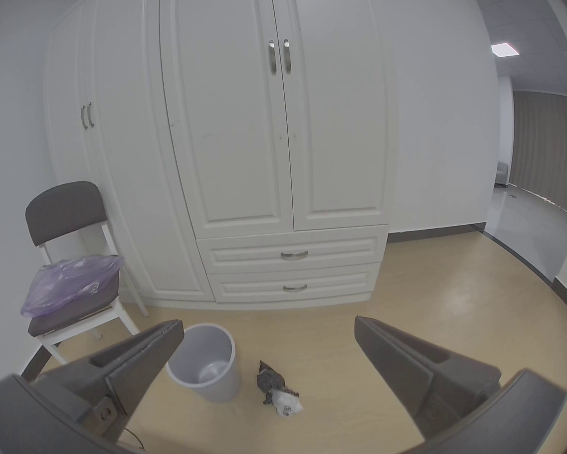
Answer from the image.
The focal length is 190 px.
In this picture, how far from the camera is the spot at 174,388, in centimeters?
The spot at 174,388 has a depth from the camera of 50.3 cm.
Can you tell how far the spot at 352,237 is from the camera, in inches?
Looking through the camera, the spot at 352,237 is about 28.7 in away.
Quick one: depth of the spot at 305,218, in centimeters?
The distance between the lens and the spot at 305,218 is 68.9 cm.
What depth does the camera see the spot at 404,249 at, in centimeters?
The estimated depth of the spot at 404,249 from the camera is 130.9 cm.
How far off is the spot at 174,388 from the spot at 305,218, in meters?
The actual distance between the spot at 305,218 and the spot at 174,388 is close to 0.855 m.
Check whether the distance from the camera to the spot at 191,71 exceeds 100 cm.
no
